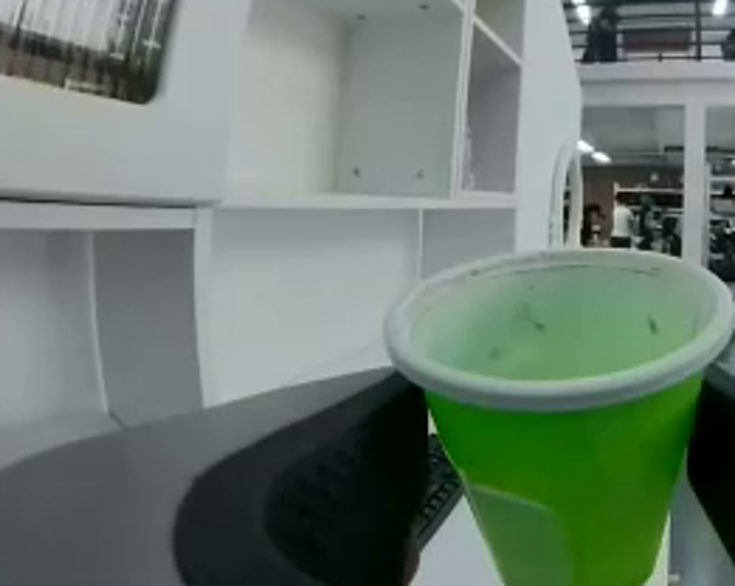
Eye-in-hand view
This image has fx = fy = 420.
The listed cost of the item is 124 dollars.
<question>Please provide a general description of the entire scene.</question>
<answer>A dark gripper holds a green cup with a pale rim in the foreground. Behind it stands a white unit with open, largely empty compartments. On the right, a larger indoor area with bright ceiling lights and an upper level with a railing is visible.</answer>
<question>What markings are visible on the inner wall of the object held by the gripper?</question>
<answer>Small dark marks or scuffs</answer>
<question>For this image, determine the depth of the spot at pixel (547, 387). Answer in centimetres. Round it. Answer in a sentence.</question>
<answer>That's 8cm.</answer>
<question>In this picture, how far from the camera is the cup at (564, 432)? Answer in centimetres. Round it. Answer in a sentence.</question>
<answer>It's roughly 8cm from the lens.</answer>
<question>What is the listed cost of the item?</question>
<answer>124 dollars</answer>
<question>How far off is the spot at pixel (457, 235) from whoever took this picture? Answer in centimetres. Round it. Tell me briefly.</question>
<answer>Somewhere near 97cm.</answer>
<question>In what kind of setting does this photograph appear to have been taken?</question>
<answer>It appears to have been taken indoors, beside white shelving in a large workshop-like space.</answer>
